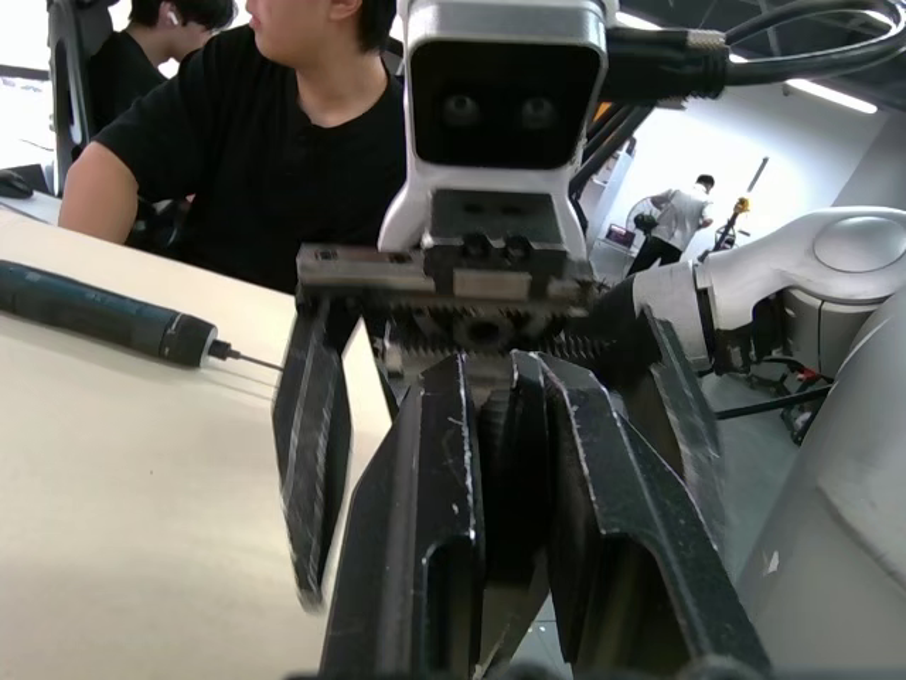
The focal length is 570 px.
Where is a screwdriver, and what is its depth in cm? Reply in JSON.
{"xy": [98, 313], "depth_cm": 42.1}
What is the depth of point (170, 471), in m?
0.336
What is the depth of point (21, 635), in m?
0.225
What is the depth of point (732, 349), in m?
0.317
